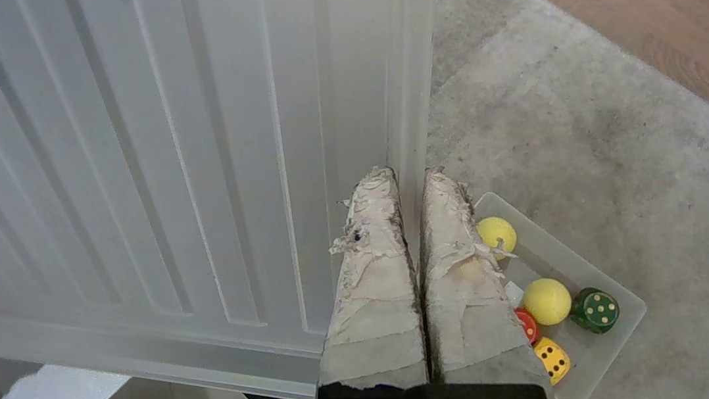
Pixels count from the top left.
Let me know the depth of the dark green die at 595,309. Report lengths in cm. -> about 56.7cm
Work out how far the spot at pixel 649,398 is from the camera's viewpoint. Report lengths in cm. -> about 56.4cm
What depth would a depth sensor at the camera report for the spot at pixel 586,139 (cm)? -> about 71.1cm
Is the spot at pixel 667,179 more in the foreground than the spot at pixel 508,27? (Y/N) -> Y
I'm wondering how far the dark green die at 595,309 is from the spot at pixel 586,139. Report lengths in cm. -> about 30.2cm
Please give distance of the spot at pixel 455,71 from the spot at pixel 508,27. Report lengths in cm. -> about 14.7cm
Give me the range from the camera to the spot at pixel 658,76. Report lengths in cm. -> about 74.0cm
Depth of the spot at pixel 695,200 from the viewer (cm)? -> about 65.2cm
